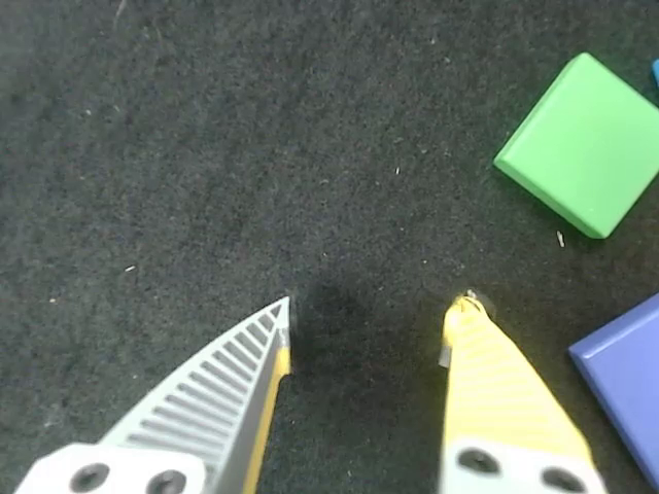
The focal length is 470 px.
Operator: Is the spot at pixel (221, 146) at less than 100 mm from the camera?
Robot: no
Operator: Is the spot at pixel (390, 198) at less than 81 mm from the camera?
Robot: no
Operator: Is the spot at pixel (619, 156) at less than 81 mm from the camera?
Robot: no
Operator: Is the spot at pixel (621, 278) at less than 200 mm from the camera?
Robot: yes
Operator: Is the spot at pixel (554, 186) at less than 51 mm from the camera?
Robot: no
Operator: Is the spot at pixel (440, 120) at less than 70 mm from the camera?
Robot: no
